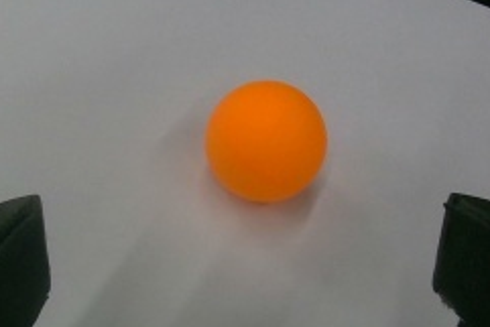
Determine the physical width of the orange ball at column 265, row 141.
Roughly 3.7 cm.

